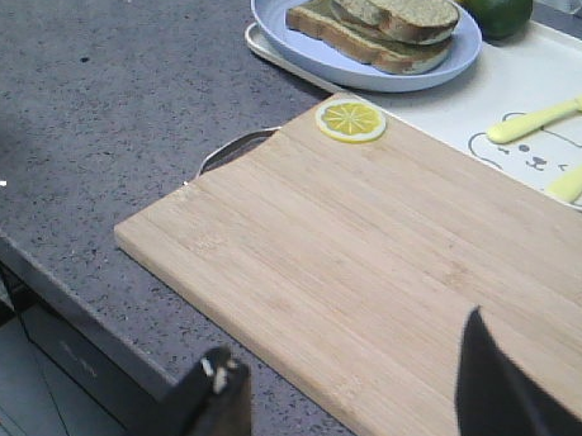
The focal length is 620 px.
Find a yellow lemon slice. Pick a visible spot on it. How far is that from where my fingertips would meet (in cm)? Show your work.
Where the fingertips would meet: at (353, 388), depth ≈ 11.7 cm
Yellow lemon slice: at (350, 121), depth ≈ 50.2 cm
Ahead = object depth - fingertip depth = 50.2 - 11.7 = 38.5 cm
Right of the fingertips ≈ 0.8 cm
Down from the fingertips ≈ -10.9 cm
Distance = √(ahead² + right² + down²) = √(38.5² + 0.8² + (-10.9)²) = 40.0 cm
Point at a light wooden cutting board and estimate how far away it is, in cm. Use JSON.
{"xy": [342, 257], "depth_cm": 39.9}
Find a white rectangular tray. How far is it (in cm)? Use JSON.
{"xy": [542, 67], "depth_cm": 63.5}
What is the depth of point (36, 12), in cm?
60.9
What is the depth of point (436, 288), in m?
0.388
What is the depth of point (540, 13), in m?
0.743
